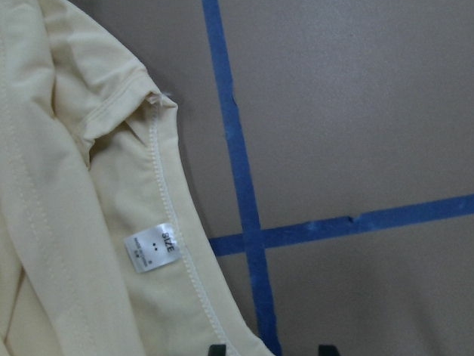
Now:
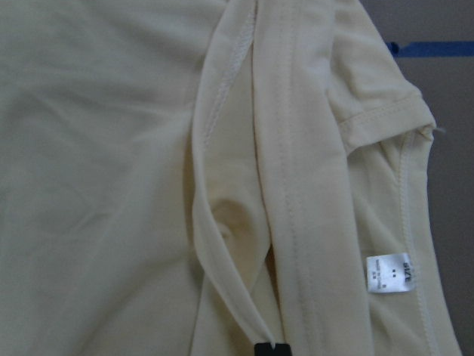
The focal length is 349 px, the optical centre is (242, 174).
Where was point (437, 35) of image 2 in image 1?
out of view
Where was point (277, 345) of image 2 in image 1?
out of view
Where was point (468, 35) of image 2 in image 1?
out of view
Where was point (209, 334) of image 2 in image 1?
out of view
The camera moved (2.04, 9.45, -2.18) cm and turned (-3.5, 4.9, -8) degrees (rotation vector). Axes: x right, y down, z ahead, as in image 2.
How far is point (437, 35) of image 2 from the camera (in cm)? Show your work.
Match in image 1: out of view, so can't triangulate
Depth ≈ 21.6 cm
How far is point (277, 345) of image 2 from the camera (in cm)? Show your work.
Match in image 1: out of view, so can't triangulate
Depth ≈ 15.8 cm
